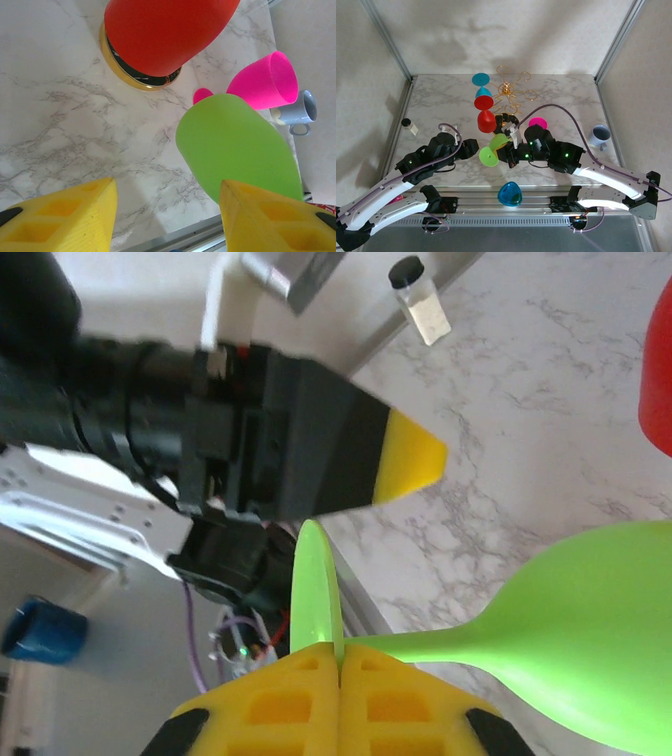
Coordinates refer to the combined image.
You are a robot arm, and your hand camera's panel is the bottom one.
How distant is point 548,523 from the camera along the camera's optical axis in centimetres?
36.3

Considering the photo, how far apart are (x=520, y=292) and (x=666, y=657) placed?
545 millimetres

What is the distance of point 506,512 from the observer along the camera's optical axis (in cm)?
38.9

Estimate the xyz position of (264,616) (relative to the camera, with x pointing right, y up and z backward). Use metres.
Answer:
(-0.082, -0.125, -0.472)

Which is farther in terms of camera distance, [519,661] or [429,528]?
[429,528]

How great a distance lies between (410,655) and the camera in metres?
0.119

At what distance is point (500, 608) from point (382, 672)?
0.070 m

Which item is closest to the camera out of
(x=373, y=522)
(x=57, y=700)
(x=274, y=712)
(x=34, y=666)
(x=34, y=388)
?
(x=274, y=712)

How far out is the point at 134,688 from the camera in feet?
1.800

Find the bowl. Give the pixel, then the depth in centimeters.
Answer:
(598, 672), 11.3 centimeters

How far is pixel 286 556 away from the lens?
0.471 meters

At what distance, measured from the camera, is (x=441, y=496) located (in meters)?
0.437

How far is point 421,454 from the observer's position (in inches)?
6.01

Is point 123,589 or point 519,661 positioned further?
point 123,589

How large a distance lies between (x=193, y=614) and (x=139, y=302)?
41.3cm

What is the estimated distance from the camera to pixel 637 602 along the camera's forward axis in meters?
0.113

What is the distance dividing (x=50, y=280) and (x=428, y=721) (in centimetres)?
17.6

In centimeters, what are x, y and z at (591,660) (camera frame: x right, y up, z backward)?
(7.1, -4.3, -11.3)
